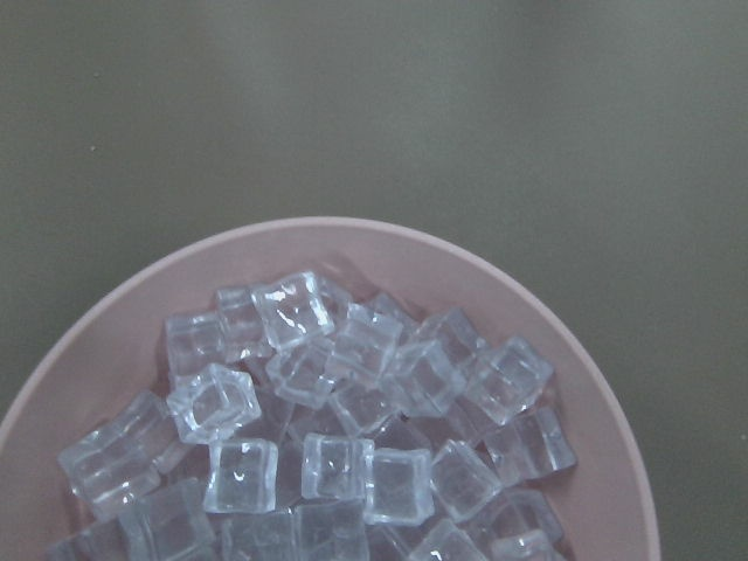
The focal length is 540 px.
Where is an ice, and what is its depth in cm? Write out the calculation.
Location: (242, 464)
Edge pixels: (239, 512), (243, 440)
Span in pixels = sqrt((243 - 239)**2 + (512 - 440)**2) = 72 px
Physical span ~ 2.4 cm
Distance from the camera = focal length * physical span / span in pixels = 540 * 2.4 / 72 = 18.0 cm
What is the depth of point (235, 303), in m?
0.21
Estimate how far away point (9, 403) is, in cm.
26.3
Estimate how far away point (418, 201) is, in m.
0.32
